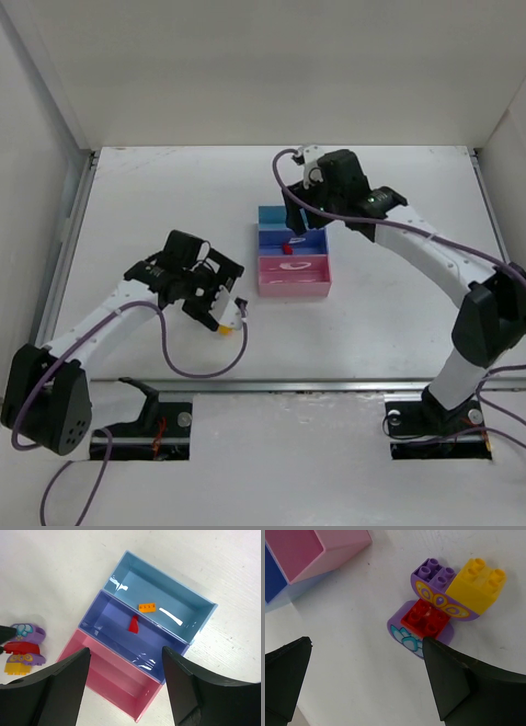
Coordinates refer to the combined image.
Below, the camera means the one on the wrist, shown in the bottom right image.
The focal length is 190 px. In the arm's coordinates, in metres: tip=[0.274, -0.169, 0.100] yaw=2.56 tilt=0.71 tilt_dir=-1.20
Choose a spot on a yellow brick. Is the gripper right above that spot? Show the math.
Yellow brick: pixel (475, 584)
Spot straight below the gripper: (397, 616)
Offset right in the picture ≈ 0.061 m
Offset up in the picture ≈ 0.044 m
Picture right, in the arm's axes = (cos(yaw), sin(yaw)) = (cos(2.56), sin(2.56)) = (-0.836, 0.549)
Picture up, in the arm's axes = (-sin(yaw), cos(yaw)) = (-0.549, -0.836)
Move = offset right · picture right + offset up · picture up = 0.061 · (-0.836, 0.549) + 0.044 · (-0.549, -0.836) = (-0.075, -0.003) m
Target = tip + move = (0.274, -0.169) + (-0.075, -0.003) = (0.199, -0.172) m
Length of the move = √((-0.075)² + (-0.003)²) = 0.075 m
Lined up (within 0.02 m)? 0.075 ≥ 0.02, so no
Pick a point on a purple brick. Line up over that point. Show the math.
Purple brick: pixel (434, 574)
Spot straight below the gripper: (397, 616)
Offset right in the picture ≈ 0.024 m
Offset up in the picture ≈ 0.041 m
Picture right, in the arm's axes = (cos(yaw), sin(yaw)) = (cos(2.56), sin(2.56)) = (-0.836, 0.549)
Picture up, in the arm's axes = (-sin(yaw), cos(yaw)) = (-0.549, -0.836)
Move = offset right · picture right + offset up · picture up = 0.024 · (-0.836, 0.549) + 0.041 · (-0.549, -0.836) = (-0.043, -0.021) m
Target = tip + move = (0.274, -0.169) + (-0.043, -0.021) = (0.231, -0.190) m
Length of the move = √((-0.043)² + (-0.021)²) = 0.048 m
Lined up before the move (within 0.02 m)? 0.048 ≥ 0.02, so no
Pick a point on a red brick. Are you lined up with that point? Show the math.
Red brick: pixel (427, 616)
Spot straight below the gripper: (397, 616)
Offset right in the picture ≈ 0.031 m
Offset up in the picture ≈ 0.011 m
Picture right, in the arm's axes = (cos(yaw), sin(yaw)) = (cos(2.56), sin(2.56)) = (-0.836, 0.549)
Picture up, in the arm's axes = (-sin(yaw), cos(yaw)) = (-0.549, -0.836)
Move = offset right · picture right + offset up · picture up = 0.031 · (-0.836, 0.549) + 0.011 · (-0.549, -0.836) = (-0.032, 0.008) m
Target = tip + move = (0.274, -0.169) + (-0.032, 0.008) = (0.242, -0.161) m
Length of the move = √((-0.032)² + 0.008²) = 0.033 m
Lined up (within 0.02 m)? 0.033 ≥ 0.02, so no
